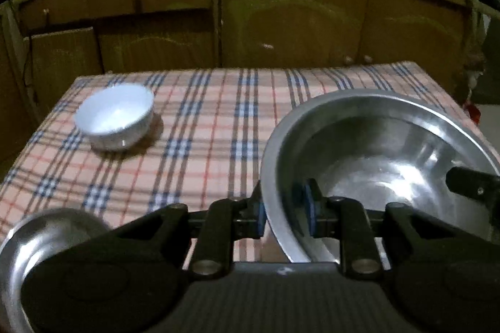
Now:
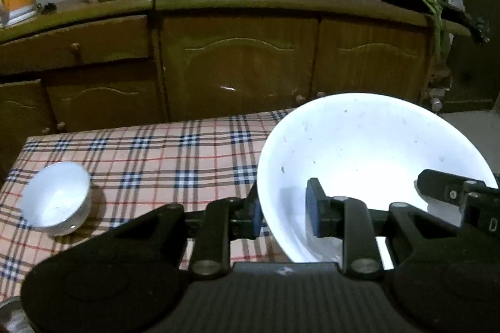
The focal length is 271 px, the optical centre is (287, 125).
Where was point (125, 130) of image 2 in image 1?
[181, 71]
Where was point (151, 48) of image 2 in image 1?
[211, 2]
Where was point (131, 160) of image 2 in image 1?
[189, 95]
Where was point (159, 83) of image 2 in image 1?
[216, 36]
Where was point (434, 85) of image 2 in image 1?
[469, 68]
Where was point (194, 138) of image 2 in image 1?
[252, 81]
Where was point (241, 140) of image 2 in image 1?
[297, 84]
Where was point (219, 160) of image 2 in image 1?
[278, 98]
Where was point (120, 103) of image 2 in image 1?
[174, 53]
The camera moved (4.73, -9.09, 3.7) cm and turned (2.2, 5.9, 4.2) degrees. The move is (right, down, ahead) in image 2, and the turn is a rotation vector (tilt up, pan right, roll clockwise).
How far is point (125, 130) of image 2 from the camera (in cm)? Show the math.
Match in image 1: (181, 71)
Lens distortion: too large to triangulate
Depth by eye ≈ 51.4 cm
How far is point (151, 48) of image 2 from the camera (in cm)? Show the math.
Match in image 1: (211, 2)
Lens distortion: too large to triangulate
Depth by eye ≈ 56.6 cm
